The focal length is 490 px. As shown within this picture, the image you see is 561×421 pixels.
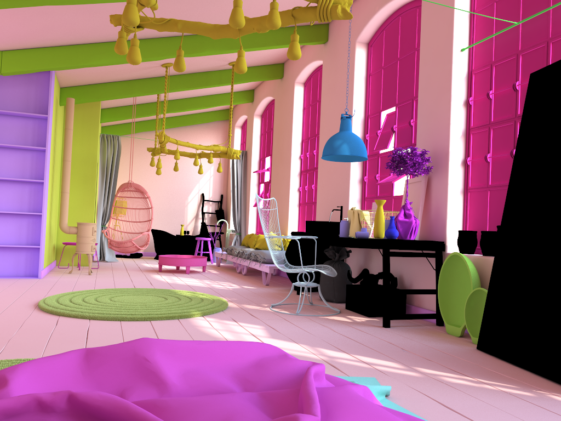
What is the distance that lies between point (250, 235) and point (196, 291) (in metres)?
3.45

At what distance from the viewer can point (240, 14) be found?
298 centimetres

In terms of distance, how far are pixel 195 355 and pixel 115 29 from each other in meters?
5.69

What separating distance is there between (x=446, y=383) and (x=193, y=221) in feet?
35.5

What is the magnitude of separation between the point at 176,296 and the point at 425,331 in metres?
2.72

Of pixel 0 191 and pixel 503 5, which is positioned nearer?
pixel 503 5

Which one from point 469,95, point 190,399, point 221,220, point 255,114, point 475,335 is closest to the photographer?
point 190,399

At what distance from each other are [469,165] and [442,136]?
39 centimetres

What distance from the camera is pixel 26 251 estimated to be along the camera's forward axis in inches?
279

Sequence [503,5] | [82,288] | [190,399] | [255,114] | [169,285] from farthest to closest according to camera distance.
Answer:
[255,114] > [169,285] > [82,288] > [503,5] > [190,399]

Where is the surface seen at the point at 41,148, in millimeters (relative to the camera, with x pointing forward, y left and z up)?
(6952, 3422, 970)

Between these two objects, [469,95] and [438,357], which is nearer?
[438,357]

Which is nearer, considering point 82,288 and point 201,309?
point 201,309

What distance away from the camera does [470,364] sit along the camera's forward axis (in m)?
3.31

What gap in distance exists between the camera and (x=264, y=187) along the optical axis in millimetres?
11022

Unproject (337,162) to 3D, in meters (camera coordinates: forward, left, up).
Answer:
(7.08, -0.83, 0.78)

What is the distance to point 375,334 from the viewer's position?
13.7 feet

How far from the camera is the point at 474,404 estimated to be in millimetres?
2507

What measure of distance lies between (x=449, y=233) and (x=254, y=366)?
3.60m

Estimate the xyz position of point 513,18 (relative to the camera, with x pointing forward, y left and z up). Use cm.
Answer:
(438, -210, 178)

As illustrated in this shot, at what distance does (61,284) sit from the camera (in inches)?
254

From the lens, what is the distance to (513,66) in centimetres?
435

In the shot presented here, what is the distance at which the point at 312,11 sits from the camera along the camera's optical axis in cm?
329
